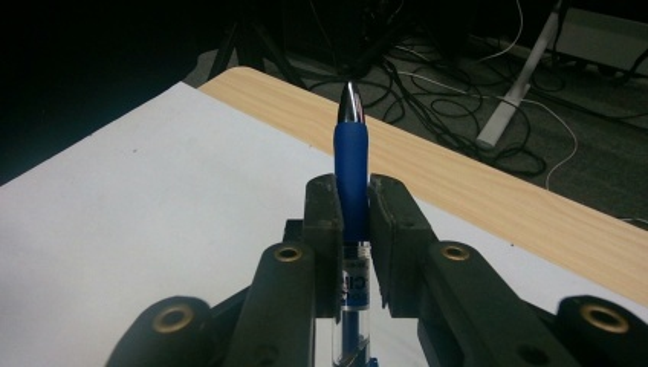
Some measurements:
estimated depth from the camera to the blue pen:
9.1 centimetres
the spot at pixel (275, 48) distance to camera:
132.7 centimetres
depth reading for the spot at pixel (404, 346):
21.4 centimetres
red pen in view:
no
